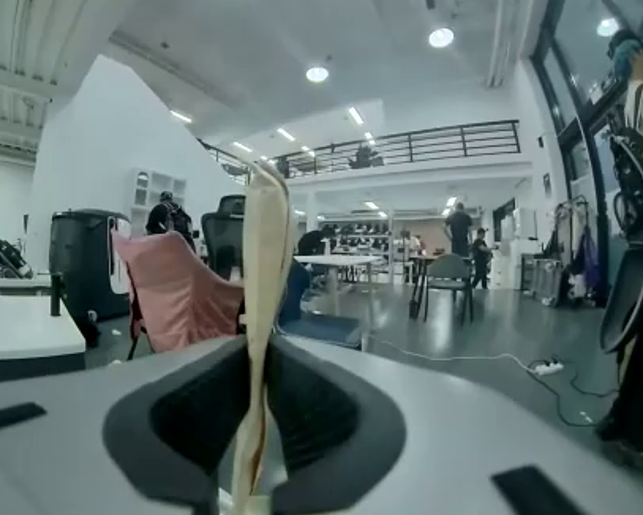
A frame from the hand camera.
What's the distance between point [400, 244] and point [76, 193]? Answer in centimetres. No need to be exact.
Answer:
It comes to 628 centimetres.
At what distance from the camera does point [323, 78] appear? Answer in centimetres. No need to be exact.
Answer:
457 centimetres or so.
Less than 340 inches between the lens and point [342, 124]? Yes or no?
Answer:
Yes.
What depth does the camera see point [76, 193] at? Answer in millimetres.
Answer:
The camera is 1726 millimetres from point [76, 193].
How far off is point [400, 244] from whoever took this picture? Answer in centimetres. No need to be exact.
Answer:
Depth: 592 centimetres.
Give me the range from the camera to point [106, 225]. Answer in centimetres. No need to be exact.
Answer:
Close to 157 centimetres.
